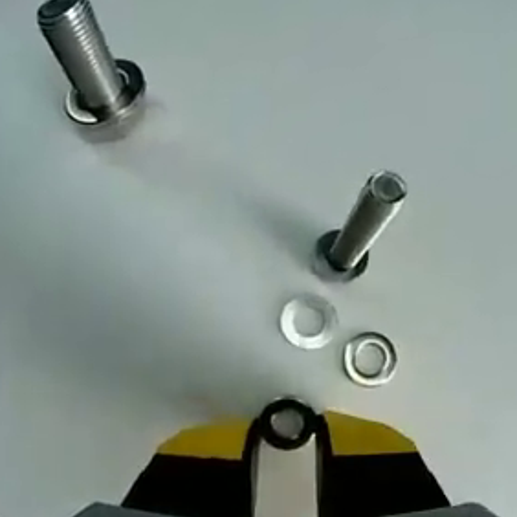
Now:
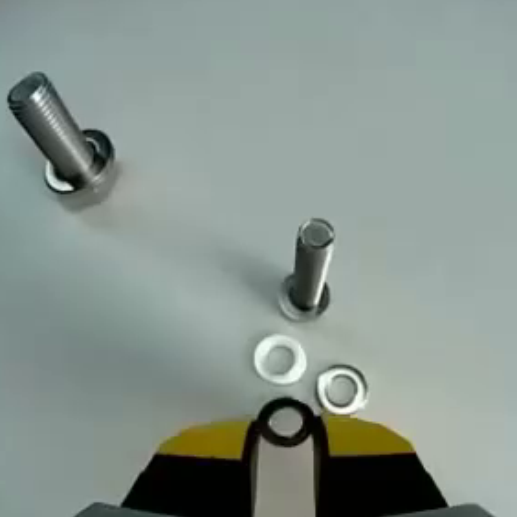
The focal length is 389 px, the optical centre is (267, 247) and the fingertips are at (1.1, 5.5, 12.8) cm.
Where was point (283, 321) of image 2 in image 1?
[315, 282]
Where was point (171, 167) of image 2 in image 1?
[204, 107]
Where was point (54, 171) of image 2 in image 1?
[76, 100]
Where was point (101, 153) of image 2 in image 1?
[131, 85]
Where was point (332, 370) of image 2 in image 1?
[361, 339]
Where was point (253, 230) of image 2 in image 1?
[286, 181]
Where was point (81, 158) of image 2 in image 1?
[109, 88]
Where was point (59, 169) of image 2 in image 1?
[83, 98]
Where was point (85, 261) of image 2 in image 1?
[101, 199]
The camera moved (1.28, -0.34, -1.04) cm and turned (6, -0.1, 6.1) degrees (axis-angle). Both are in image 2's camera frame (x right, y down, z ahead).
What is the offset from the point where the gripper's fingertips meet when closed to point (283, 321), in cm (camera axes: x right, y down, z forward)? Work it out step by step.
Same point in image 1: (315, 282)
Lens distortion: small
With the camera's turn undone = (315, 282) rotated by (-6, 0.1, -6.1) degrees = (322, 318)
Disparity in x = 322 - 283 = 39 px
Pixels from centre = 322 - 267 = 55 px
Depth = (focal length · move right - pixels from centre · move ahead) / disparity = (389 · 1.28 - 55 · (-1.04)) / 39 = (497.92 - (-57.2)) / 39 = 555.12 / 39 = 14.2 cm
Right of the camera = (x - centre x) · depth / focal length = (283 - 267) · 14.2 / 389 = 0.6 cm
Down from the camera = (y - centre y) · depth / focal length = (321 - 247) · 14.2 / 389 = 2.7 cm
Offset = (right, down, depth) - fingertips = (0.6, 2.7, 14.2) - (1.1, 5.5, 12.8) = (-0.5, -2.8, 1.4) cm
Between the fingers? no
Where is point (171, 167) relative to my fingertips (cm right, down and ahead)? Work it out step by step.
Same point in image 1: (204, 107)
Lens distortion: small
With the camera's turn undone = (204, 107) rotated by (-6, 0.1, -6.1) degrees = (195, 159)
Disparity in x = 195 - 171 = 24 px
Pixels from centre = 195 - 267 = -72 px
Depth = (focal length · move right - pixels from centre · move ahead) / disparity = (389 · 1.28 - (-72) · (-1.04)) / 24 = (497.92 - 74.88) / 24 = 423.04 / 24 = 17.6 cm
Right of the camera ≈ -4.5 cm
Down from the camera ≈ -3.7 cm
Offset = (right, down, depth) - fingertips = (-4.5, -3.7, 17.6) - (1.1, 5.5, 12.8) = (-5.6, -9.2, 4.8) cm
Between the fingers? no
